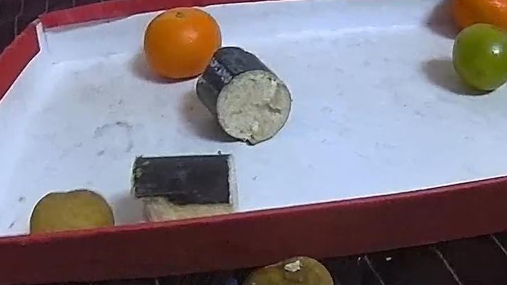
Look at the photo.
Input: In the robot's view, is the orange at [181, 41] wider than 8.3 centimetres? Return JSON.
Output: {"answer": false}
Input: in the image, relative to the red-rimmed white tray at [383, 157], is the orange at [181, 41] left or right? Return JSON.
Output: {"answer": "left"}
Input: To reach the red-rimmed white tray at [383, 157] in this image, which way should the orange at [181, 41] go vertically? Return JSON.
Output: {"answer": "down"}
